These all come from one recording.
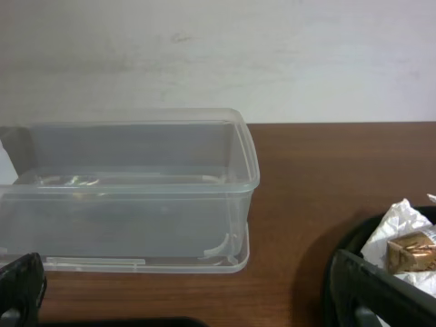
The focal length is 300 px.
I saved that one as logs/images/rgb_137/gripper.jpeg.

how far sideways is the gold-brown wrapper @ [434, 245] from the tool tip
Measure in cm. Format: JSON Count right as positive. {"right_cm": 22.8}
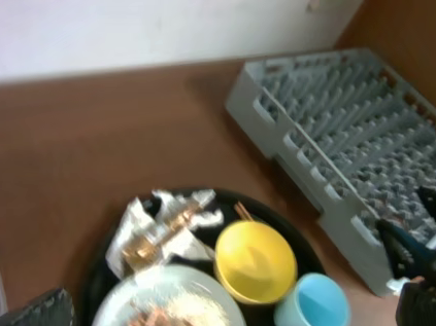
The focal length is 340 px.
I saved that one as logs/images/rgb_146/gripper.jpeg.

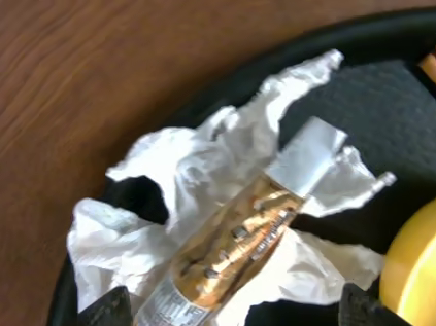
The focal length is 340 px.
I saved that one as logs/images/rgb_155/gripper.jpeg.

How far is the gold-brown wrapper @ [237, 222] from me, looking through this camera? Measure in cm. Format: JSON {"value_cm": 11.7}
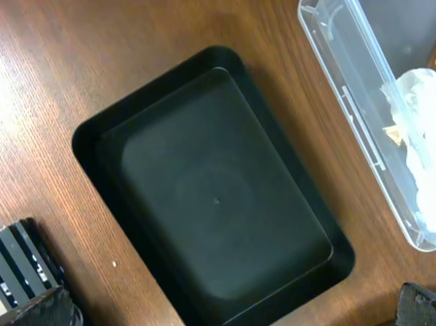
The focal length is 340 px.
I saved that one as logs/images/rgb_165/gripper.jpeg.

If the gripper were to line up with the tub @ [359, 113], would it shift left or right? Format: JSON {"value": "right"}
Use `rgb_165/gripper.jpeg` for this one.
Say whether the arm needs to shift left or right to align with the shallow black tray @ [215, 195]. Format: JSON {"value": "left"}
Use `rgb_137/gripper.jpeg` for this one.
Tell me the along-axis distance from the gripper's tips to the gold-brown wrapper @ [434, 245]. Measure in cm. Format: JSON {"value_cm": 14.1}
